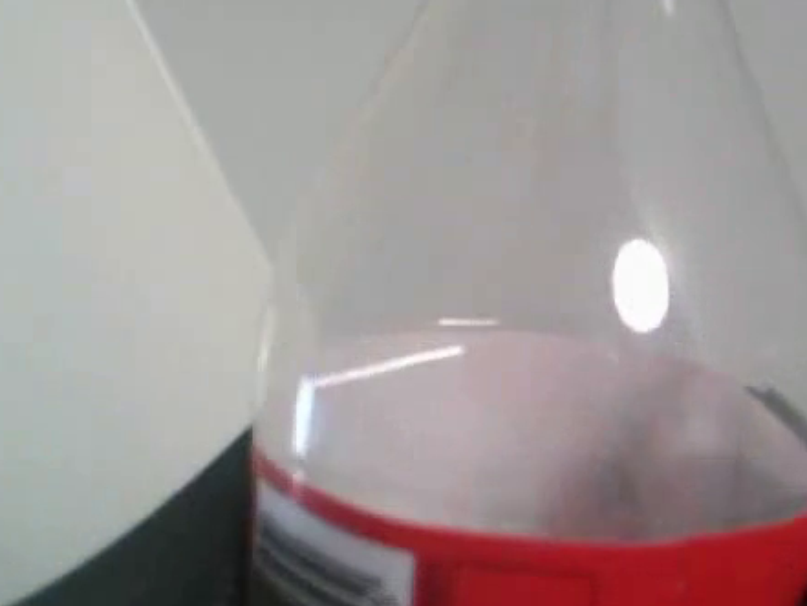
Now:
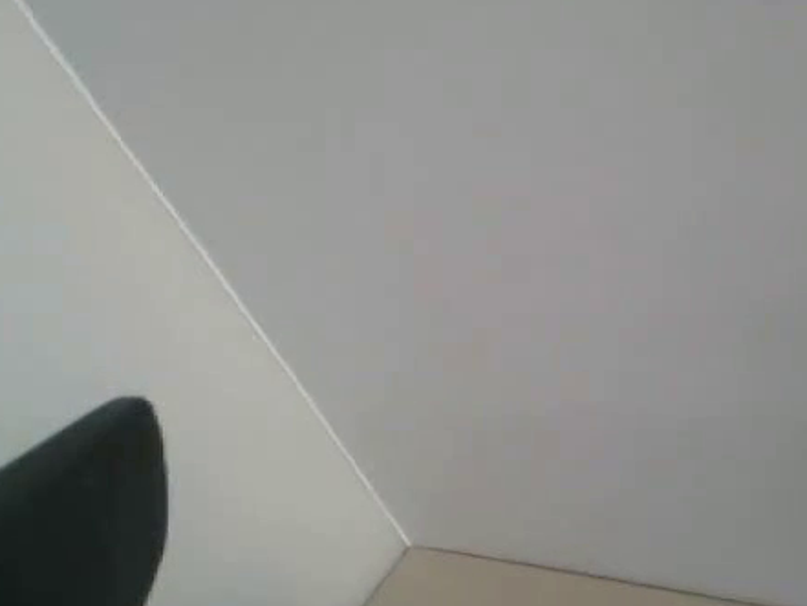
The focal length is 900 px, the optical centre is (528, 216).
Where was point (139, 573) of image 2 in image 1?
on the gripper
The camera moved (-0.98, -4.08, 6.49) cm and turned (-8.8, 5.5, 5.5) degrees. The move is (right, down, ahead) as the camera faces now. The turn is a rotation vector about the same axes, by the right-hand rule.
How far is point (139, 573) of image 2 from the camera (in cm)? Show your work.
Match in image 1: it moves with the camera, so can't triangulate
Depth ≈ 11.3 cm
